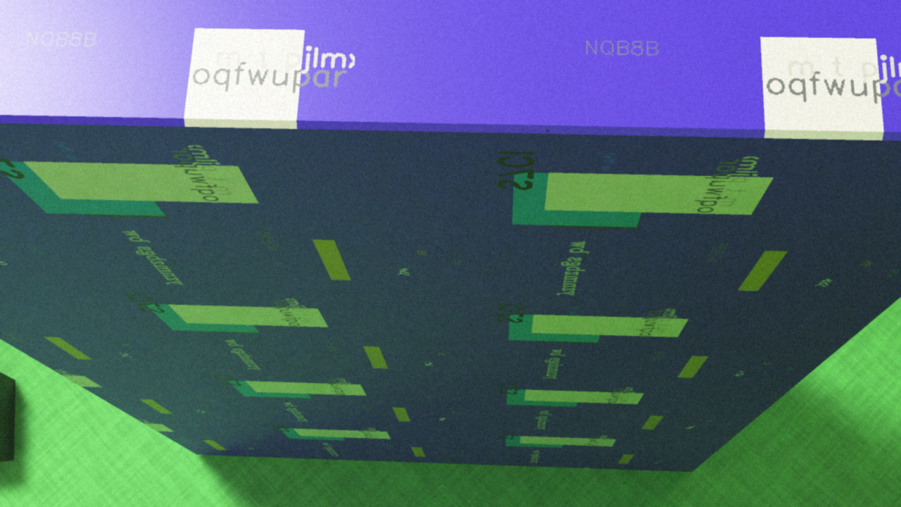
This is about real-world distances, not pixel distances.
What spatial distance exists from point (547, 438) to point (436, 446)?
0.045 metres

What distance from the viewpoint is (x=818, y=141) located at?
0.142m

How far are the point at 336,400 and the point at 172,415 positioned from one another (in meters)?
0.064

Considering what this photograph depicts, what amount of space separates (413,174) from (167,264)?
2.54 inches

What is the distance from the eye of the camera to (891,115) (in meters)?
0.141

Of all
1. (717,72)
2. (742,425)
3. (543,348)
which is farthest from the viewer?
(742,425)

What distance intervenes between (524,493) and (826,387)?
121 mm

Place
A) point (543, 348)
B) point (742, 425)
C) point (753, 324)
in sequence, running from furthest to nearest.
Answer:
point (742, 425) > point (543, 348) > point (753, 324)

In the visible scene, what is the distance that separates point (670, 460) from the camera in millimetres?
399

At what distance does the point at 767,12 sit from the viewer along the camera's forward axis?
5.76 inches

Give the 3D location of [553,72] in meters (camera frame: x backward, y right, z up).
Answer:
(-0.145, 0.013, 0.023)

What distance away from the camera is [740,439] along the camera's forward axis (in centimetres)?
42.8

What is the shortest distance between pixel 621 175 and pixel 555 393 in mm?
149

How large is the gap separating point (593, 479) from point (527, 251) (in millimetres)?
256

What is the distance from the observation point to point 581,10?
0.484 ft

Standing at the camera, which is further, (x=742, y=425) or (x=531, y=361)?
(x=742, y=425)

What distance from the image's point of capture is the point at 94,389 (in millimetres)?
316

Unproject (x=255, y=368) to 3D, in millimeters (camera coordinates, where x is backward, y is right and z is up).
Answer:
(-282, -48, -28)

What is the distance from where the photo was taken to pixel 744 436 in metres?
0.428

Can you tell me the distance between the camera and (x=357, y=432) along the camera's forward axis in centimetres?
36.7

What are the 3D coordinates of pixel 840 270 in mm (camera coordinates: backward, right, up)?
(-190, 65, -3)

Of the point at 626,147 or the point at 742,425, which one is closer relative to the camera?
the point at 626,147
